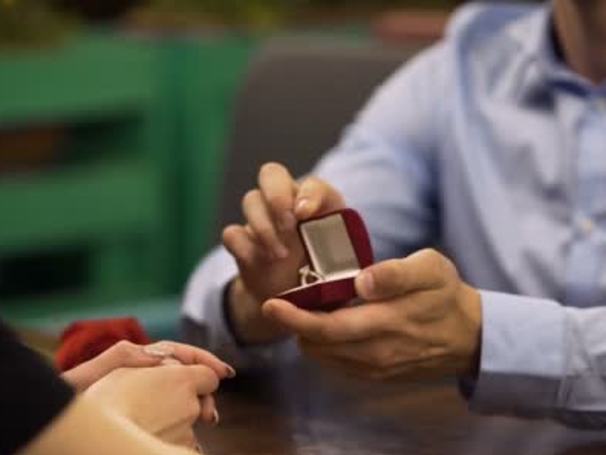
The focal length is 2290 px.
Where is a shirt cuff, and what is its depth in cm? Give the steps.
Location: (519, 356)
Edges: (511, 414), (527, 297)
Apparent size = √((527 − 511)² + (414 − 297)²) = 118 px
Physical size ≈ 9.0 cm
Distance = focal length × physical size ÷ apparent size = 2290 × 9.0 ÷ 118 = 174.7 cm
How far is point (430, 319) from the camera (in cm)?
170.9
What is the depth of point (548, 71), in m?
2.093
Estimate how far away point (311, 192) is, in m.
1.834
